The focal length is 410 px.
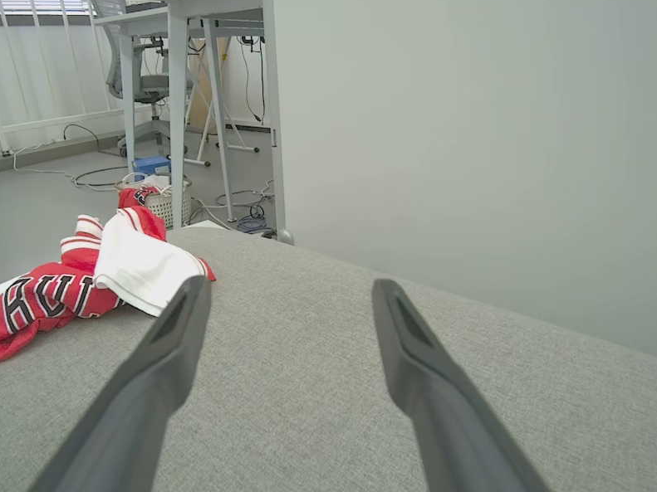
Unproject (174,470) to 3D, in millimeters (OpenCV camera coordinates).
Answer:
(-92, 136, 233)

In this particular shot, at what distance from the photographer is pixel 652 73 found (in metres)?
0.451

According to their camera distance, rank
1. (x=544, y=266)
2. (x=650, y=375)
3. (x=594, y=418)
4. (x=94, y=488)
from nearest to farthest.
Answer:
(x=94, y=488) → (x=594, y=418) → (x=650, y=375) → (x=544, y=266)

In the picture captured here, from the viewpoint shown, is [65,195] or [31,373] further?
[65,195]

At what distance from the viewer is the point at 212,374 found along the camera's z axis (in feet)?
0.996

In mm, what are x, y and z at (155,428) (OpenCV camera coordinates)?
(-31, 33, 69)

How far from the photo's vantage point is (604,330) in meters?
0.571

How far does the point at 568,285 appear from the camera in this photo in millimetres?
577

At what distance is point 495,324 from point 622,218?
0.852 ft

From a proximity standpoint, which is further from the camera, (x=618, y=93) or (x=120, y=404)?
(x=618, y=93)

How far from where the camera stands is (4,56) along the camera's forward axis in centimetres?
244.4

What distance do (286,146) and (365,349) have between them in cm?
54.8

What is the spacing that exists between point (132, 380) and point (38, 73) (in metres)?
3.470

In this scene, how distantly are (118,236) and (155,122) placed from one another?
2890mm

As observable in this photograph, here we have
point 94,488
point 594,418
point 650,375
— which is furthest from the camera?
point 650,375

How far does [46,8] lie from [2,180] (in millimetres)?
1233

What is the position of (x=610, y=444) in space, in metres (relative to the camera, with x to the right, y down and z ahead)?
(0.169, 0.120, 0.259)

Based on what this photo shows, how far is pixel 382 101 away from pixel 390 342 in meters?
0.603

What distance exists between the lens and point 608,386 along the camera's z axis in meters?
0.310

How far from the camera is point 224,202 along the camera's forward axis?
71.29 inches

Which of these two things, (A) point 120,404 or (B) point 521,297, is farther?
(B) point 521,297

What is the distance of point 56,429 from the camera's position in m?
0.259

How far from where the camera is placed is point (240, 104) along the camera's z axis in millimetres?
3299
